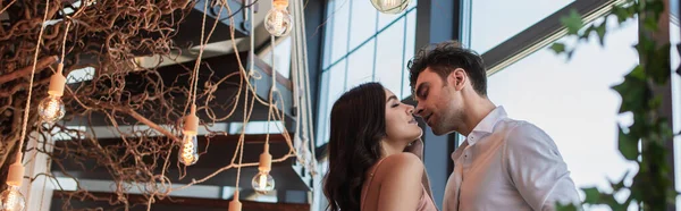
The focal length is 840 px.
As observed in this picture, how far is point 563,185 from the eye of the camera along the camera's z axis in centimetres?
181

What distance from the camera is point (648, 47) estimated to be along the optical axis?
58 centimetres

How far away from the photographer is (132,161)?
15.1 feet

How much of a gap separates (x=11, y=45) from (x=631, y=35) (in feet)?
7.94

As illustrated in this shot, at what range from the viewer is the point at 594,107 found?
268 cm

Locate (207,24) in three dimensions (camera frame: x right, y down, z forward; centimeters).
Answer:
(-61, -37, 384)

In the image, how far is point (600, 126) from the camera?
8.60ft

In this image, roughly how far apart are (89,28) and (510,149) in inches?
70.0

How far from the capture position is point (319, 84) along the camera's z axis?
580cm

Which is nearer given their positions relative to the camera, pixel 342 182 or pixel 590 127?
pixel 342 182

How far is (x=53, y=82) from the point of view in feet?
8.46

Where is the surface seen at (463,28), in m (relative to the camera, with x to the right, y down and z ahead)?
(0.55, -0.34, 3.72)

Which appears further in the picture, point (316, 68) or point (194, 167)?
point (316, 68)

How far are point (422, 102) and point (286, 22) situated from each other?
80 centimetres

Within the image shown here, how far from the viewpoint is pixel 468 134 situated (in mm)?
2207

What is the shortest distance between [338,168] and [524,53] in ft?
4.16

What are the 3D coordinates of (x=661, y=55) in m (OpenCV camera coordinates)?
(0.22, -0.03, 0.57)

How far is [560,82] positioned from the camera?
290 cm

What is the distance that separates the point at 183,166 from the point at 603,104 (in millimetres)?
2433

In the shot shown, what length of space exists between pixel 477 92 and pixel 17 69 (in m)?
1.78

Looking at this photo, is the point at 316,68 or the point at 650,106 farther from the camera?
the point at 316,68

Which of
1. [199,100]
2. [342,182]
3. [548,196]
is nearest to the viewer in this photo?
[548,196]

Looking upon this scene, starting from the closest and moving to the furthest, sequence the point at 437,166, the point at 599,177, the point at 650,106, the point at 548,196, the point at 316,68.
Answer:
1. the point at 650,106
2. the point at 548,196
3. the point at 599,177
4. the point at 437,166
5. the point at 316,68
